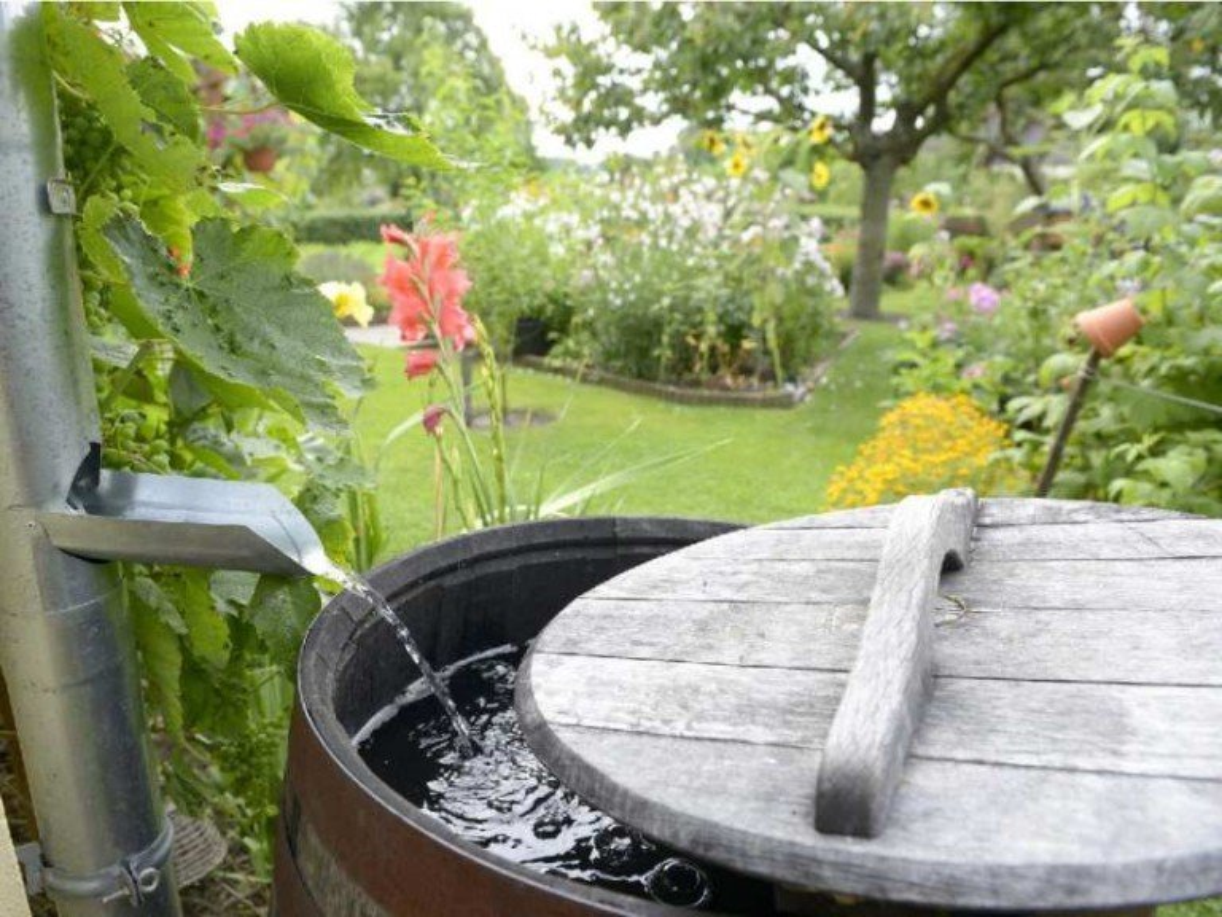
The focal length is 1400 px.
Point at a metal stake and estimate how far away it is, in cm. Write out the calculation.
Location: (1068, 422)
Opposite edges: (1039, 495), (1095, 349)
Span in pixels = √((1095 - 1039)² + (495 - 349)²) = 156 px
Actual span ≈ 28.0 cm
Distance from the camera = focal length · actual span / span in pixels = 1400 · 28.0 / 156 = 251.3 cm
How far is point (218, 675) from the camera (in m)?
1.539
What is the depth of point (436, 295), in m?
2.007
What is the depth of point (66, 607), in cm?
127.4
